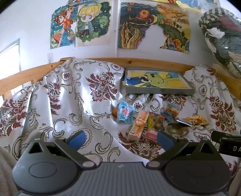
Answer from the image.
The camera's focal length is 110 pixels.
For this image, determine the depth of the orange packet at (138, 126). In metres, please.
0.334 metres
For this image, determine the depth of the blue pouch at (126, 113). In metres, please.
0.391 metres
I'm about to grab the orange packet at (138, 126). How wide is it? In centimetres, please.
3.6 centimetres
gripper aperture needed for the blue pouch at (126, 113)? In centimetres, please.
6.4 centimetres
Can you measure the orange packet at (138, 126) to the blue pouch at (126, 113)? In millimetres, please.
76 millimetres
